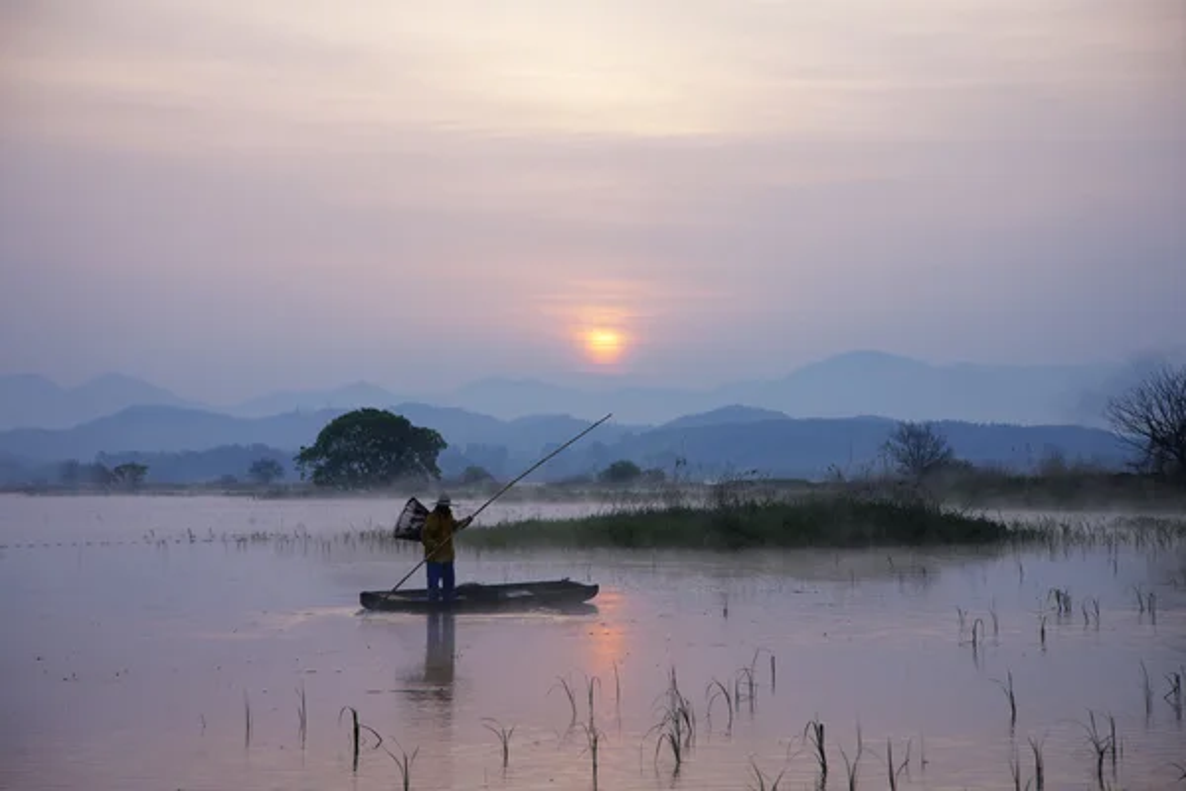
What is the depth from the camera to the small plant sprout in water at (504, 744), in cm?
1246.1
